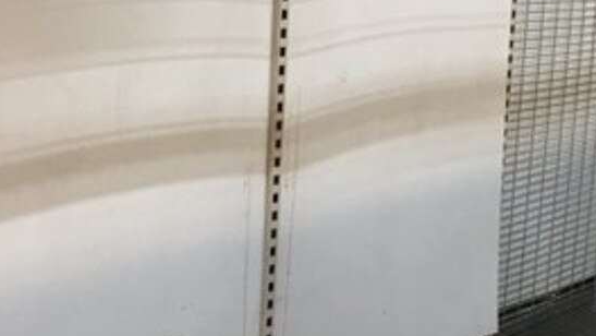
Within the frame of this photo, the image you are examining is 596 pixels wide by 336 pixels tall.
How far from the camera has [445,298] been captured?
296cm

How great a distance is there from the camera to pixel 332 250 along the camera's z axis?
8.65 ft

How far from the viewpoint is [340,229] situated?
264cm

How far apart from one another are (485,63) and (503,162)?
34cm

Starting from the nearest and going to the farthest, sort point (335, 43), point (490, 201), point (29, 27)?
point (29, 27) < point (335, 43) < point (490, 201)

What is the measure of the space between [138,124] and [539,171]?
149 centimetres

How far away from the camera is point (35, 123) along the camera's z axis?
79.6 inches

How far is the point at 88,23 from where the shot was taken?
206 centimetres

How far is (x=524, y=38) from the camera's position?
313 cm

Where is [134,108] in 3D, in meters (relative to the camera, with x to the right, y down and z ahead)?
(-0.30, -0.11, 2.17)

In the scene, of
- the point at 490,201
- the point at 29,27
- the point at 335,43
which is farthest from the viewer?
the point at 490,201

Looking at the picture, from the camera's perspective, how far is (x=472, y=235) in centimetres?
300

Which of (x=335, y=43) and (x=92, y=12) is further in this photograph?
(x=335, y=43)

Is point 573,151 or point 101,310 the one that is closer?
point 101,310

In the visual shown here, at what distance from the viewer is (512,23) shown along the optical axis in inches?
117

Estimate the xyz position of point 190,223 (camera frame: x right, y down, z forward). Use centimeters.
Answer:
(-21, 11, 233)

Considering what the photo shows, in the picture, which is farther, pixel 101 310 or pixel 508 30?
pixel 508 30

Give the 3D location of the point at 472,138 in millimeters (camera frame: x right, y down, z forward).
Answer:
(432, -74, 2931)

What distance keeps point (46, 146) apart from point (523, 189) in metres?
1.62

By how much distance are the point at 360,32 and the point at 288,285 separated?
57 cm

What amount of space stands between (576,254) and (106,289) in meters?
1.80

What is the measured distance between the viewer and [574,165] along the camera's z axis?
3.46m

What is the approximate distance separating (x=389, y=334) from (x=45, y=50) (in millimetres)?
1196
